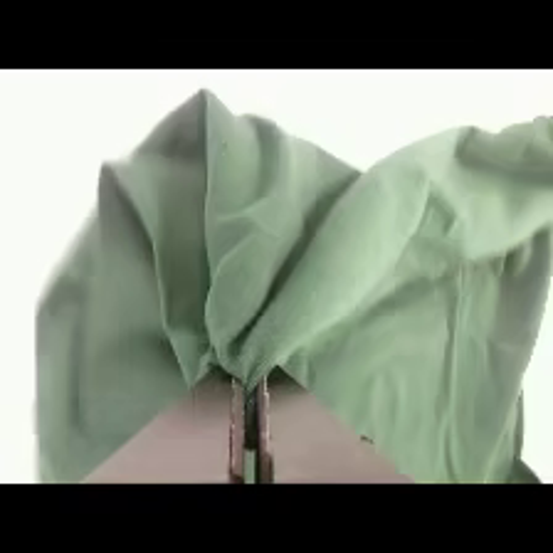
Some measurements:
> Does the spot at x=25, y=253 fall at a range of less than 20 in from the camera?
yes
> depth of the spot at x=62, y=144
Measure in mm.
236 mm
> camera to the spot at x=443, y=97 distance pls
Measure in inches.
15.9 in
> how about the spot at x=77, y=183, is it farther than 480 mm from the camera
no
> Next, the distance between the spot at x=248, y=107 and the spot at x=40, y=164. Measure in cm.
11.0 cm
